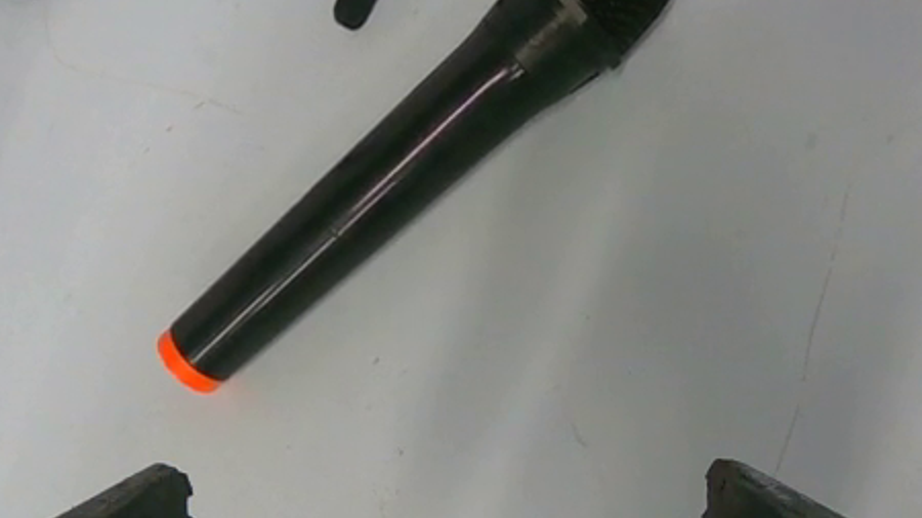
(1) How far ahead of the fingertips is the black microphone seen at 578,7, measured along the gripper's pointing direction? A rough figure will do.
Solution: approximately 20 cm
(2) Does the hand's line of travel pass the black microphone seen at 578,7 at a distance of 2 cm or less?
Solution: no
